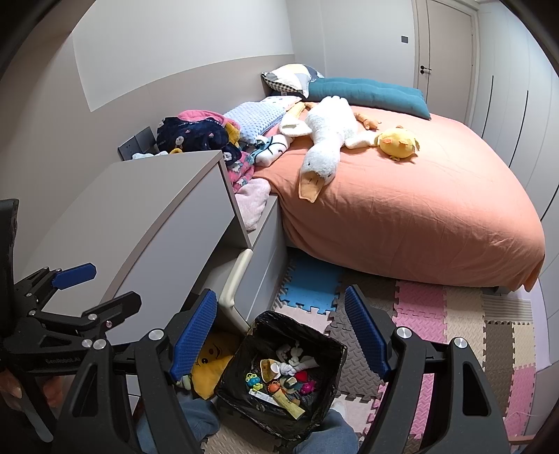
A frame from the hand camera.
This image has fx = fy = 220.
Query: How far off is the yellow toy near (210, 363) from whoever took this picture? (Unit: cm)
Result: Looks like 70.6 cm.
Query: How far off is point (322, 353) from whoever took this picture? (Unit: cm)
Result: Looks like 69.1 cm.
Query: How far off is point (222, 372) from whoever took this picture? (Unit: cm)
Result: Looks like 69.5 cm.
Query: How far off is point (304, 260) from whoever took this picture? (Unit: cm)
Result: Looks like 110.5 cm.
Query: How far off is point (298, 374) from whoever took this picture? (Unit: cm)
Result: Looks like 70.1 cm.
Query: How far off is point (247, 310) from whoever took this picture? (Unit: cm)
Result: Looks like 67.5 cm.
